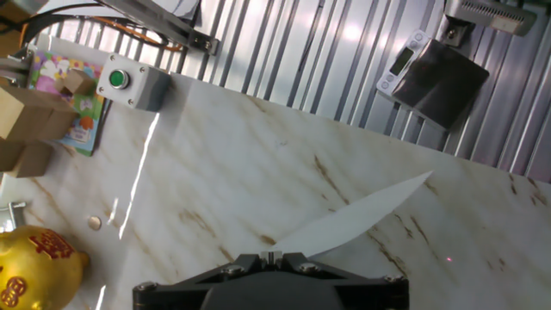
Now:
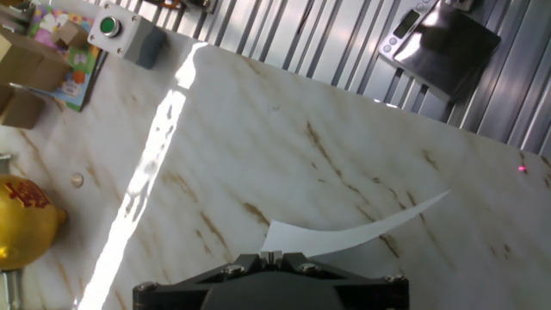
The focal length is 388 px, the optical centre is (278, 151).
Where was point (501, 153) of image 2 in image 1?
[493, 177]
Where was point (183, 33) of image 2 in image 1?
[188, 74]
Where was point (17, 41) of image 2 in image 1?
[28, 100]
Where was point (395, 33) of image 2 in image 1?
[391, 70]
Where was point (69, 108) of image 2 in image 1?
[79, 154]
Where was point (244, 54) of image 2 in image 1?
[249, 93]
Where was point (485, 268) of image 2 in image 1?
[484, 280]
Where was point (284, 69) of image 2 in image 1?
[289, 106]
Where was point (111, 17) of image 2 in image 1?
[119, 70]
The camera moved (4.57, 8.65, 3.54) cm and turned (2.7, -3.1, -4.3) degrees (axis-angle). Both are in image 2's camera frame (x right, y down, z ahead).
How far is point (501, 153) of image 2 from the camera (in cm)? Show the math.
Same point in image 1: (493, 177)
Lens distortion: small
With the camera's turn undone = (493, 177) rotated by (-2.7, 3.1, 4.3) degrees = (519, 214)
Parallax in y = 214 - 153 = 61 px
Pixels from centre = 214 - 151 = 63 px
Depth = (focal length * move down - pixels from centre * move ahead) / parallax = (388 * 8.65 - 63 * 3.54) / 61 = (3356.2 - 223.02) / 61 = 3133.18 / 61 = 51.4 cm
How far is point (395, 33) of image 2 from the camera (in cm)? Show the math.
Same point in image 1: (391, 70)
Lens distortion: small
With the camera's turn undone = (391, 70) rotated by (-2.7, 3.1, 4.3) degrees = (418, 97)
Parallax in y = 97 - 33 = 64 px
Pixels from centre = 97 - 151 = -54 px
Depth = (focal length * move down - pixels from centre * move ahead) / parallax = (388 * 8.65 - (-54) * 3.54) / 64 = (3356.2 - (-191.16)) / 64 = 3547.36 / 64 = 55.4 cm
